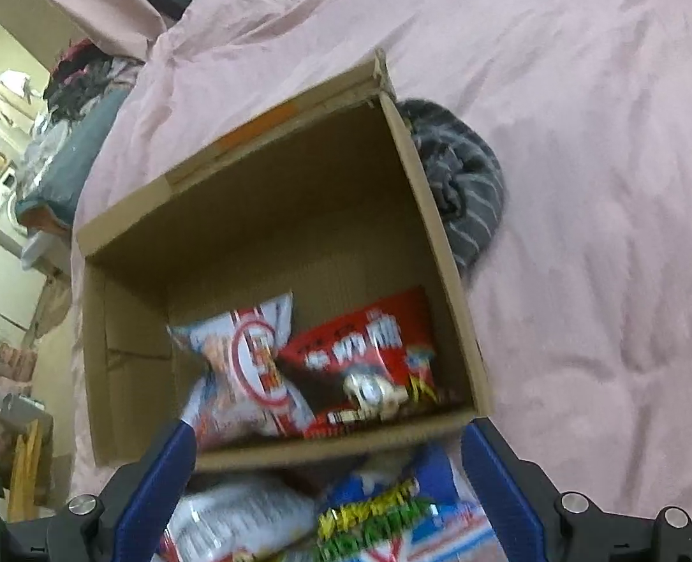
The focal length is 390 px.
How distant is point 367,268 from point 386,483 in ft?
0.518

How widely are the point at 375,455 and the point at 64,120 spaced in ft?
3.360

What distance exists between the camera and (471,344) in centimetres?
16.0

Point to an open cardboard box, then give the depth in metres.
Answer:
[446,252], 0.176 metres

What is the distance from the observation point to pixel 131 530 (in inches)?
2.42

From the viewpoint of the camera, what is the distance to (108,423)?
256 mm

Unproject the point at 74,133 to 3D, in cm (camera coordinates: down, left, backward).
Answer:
(-30.0, 51.4, -58.7)

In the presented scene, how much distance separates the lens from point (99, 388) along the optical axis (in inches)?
10.33

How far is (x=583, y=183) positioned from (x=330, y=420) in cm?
26.2

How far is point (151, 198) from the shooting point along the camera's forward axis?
403mm

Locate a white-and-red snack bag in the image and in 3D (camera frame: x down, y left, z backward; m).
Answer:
[242,367], at (0.055, 0.067, -0.244)

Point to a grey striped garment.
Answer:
(462, 189)

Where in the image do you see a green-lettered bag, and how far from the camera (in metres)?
[395,539], 0.151 metres

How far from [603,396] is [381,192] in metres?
0.216

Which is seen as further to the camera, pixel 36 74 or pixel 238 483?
pixel 36 74

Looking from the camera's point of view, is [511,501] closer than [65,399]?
Yes

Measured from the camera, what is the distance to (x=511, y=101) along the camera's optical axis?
1.159 ft

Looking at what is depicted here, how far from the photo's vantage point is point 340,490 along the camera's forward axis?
0.606ft

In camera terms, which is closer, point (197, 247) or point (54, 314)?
point (197, 247)

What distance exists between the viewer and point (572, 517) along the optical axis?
2.46 inches

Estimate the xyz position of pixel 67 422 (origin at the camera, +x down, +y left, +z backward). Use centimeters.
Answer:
(57.2, 117.9, -127.5)

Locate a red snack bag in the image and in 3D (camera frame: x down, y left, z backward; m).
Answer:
(370, 354), at (0.042, -0.014, -0.220)
